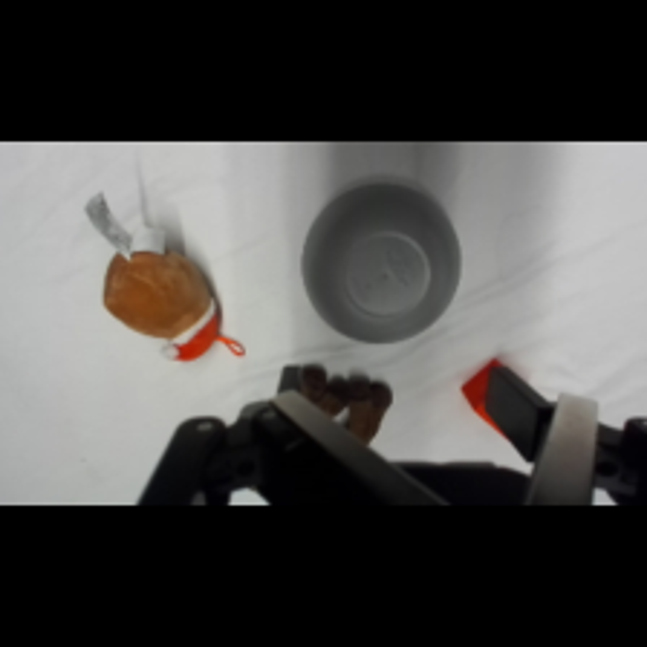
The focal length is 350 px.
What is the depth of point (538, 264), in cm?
38.6
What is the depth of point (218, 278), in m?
0.406
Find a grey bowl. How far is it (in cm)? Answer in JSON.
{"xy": [379, 264], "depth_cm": 33.4}
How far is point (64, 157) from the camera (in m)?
0.378
